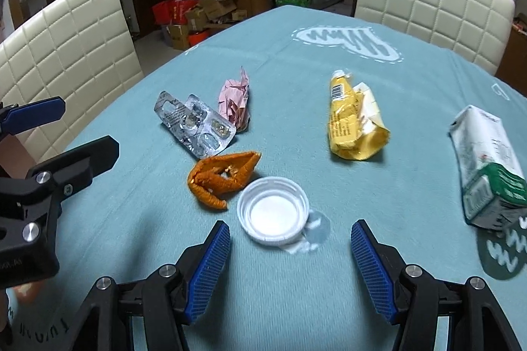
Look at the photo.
**From the viewpoint of someone looking out from the camera, is the milk carton at 485,156 on their right or left? Return JSON.**
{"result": "right"}

**Which way should the wrist camera pan, right or left, to push the milk carton at 485,156 out of the image soonest? Return JSON.**
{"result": "left"}

